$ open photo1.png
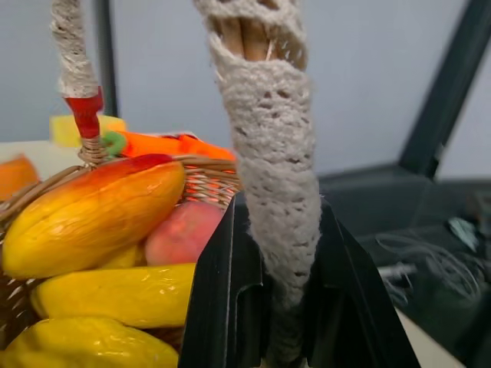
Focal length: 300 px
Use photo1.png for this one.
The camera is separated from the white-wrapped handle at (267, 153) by 6cm.
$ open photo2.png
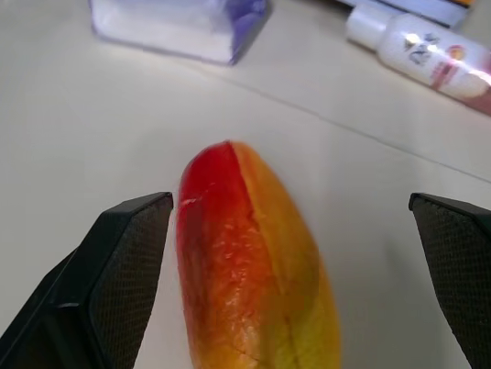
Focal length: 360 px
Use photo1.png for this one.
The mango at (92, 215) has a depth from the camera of 18cm.
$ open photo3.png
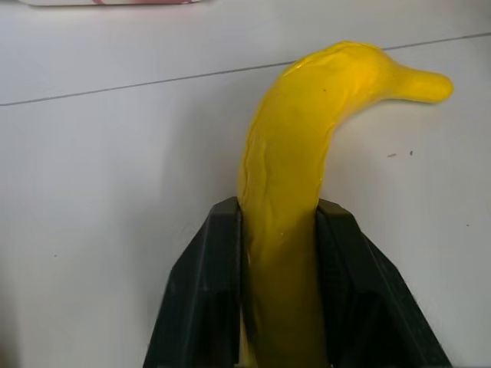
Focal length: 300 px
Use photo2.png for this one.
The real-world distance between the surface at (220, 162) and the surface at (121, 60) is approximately 13cm.
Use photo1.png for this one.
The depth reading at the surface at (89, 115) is 20cm.
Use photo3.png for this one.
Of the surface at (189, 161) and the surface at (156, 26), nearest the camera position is the surface at (189, 161).
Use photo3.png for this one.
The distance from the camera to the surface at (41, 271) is 10cm.
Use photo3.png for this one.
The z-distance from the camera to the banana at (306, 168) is 8cm.
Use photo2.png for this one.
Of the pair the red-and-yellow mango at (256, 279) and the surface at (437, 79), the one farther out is the surface at (437, 79).
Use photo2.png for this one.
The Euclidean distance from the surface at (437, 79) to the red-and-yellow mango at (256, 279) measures 22cm.
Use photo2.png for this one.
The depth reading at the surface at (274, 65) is 25cm.
